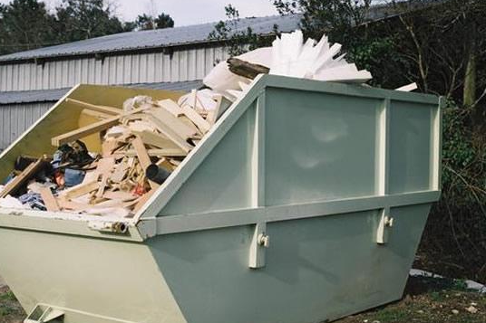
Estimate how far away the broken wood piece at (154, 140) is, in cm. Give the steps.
Endpoints: (136, 132), (176, 147)
Actual span ≈ 28.1 cm
Span in the image = √((176 - 136)² + (147 - 132)²) = 43 px
Focal length ≈ 760 px
Distance from the camera = focal length · actual span / span in the image = 760 · 28.1 / 43 = 496.7 cm
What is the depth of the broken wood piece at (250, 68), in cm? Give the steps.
Endpoints: (226, 61), (268, 73)
Actual span ≈ 32.4 cm
Span in the image = √((268 - 226)² + (73 - 61)²) = 44 px
Distance from the camera = focal length · actual span / span in the image = 760 · 32.4 / 44 = 559.6 cm
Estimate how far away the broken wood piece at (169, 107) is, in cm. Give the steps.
Endpoints: (159, 100), (181, 114)
Actual span ≈ 19.2 cm
Span in the image = √((181 - 159)² + (114 - 100)²) = 26 px
Distance from the camera = focal length · actual span / span in the image = 760 · 19.2 / 26 = 561.2 cm
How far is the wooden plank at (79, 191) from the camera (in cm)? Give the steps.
Endpoints: (59, 196), (99, 182)
Actual span ≈ 28.1 cm
Span in the image = √((99 - 59)² + (196 - 182)²) = 42 px
Distance from the camera = focal length · actual span / span in the image = 760 · 28.1 / 42 = 508.5 cm
